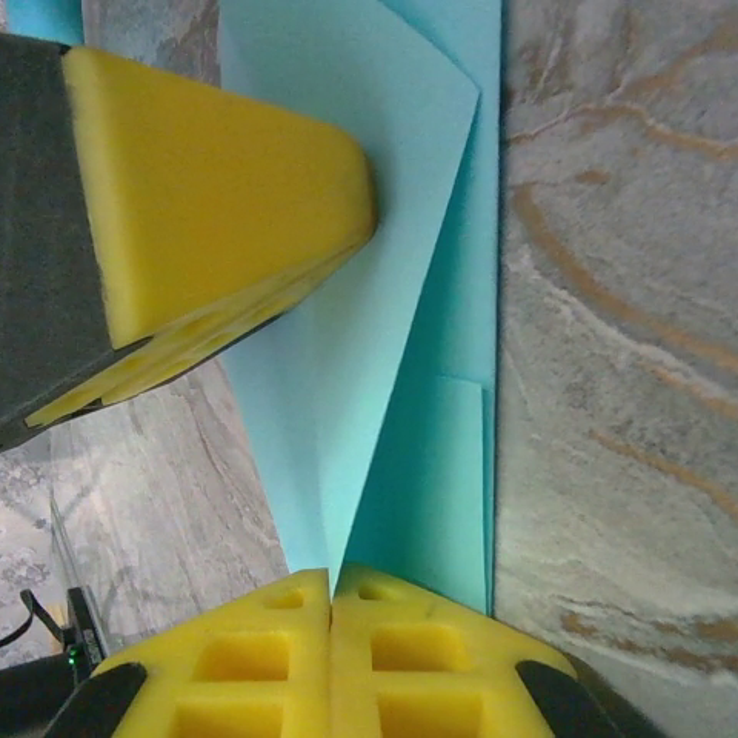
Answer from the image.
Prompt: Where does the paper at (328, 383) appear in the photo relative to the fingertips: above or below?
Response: Above

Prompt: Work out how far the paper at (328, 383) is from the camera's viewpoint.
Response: Roughly 10 cm

